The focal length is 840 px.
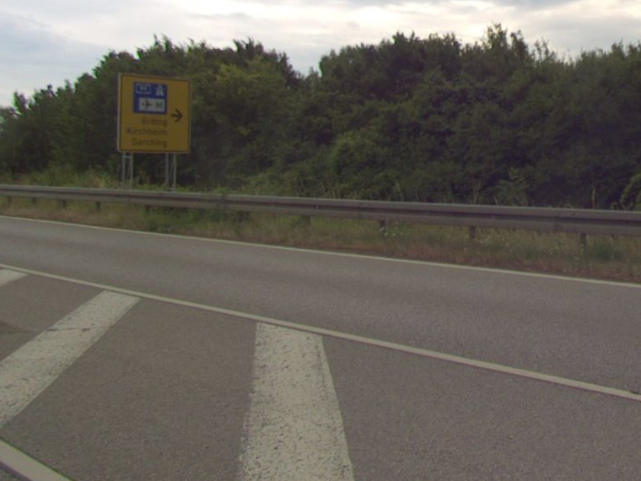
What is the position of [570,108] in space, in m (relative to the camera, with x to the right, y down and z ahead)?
(6.75, -3.44, 21.97)

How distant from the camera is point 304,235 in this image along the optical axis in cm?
1471

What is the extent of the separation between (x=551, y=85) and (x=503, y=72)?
432cm

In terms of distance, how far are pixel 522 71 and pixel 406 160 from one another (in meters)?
4.75

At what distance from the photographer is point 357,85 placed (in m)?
31.8

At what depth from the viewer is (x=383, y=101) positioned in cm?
3169

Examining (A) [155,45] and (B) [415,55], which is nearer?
(B) [415,55]

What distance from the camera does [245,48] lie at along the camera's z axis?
4054cm

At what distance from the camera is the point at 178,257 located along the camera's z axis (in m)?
13.3

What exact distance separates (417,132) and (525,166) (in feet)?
15.7

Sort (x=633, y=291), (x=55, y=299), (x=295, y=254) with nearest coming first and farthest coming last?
(x=633, y=291), (x=55, y=299), (x=295, y=254)

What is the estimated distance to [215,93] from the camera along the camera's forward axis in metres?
35.8

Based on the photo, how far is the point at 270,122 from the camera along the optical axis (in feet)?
112

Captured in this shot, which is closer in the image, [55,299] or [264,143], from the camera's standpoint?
[55,299]

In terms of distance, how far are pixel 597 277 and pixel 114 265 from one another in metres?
6.96

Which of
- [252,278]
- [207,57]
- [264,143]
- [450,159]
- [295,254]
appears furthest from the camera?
[207,57]

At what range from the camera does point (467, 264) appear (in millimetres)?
11225

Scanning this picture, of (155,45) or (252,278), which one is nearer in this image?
(252,278)

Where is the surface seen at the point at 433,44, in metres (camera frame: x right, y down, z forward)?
(4.35, -7.33, 31.79)

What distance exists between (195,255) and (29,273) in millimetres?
2521

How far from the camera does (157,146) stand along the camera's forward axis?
23.6 meters

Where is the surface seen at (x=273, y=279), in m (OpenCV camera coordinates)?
(-0.54, 0.45, 10.75)

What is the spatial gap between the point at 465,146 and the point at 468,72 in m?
6.12
